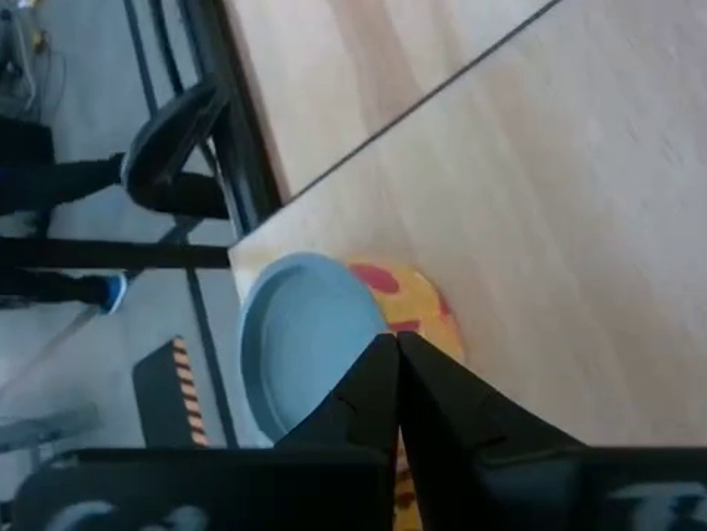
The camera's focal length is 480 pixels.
Q: What is the distance between the camera and point (x=448, y=65) in millimeters?
A: about 190 mm
Q: Compute the depth of point (x=377, y=101) in camera coordinates. Measure in millimeters.
A: about 214 mm
Q: For my depth test, please say which of point (x=62, y=401) and point (x=560, y=435) is the farther object.
A: point (x=62, y=401)
Q: Work out how far point (x=312, y=185) is from the camera's viewpoint. Measure in millimeters.
A: about 177 mm
Q: How do point (x=567, y=176) and point (x=18, y=118) compare, which is closer to the camera?
A: point (x=567, y=176)
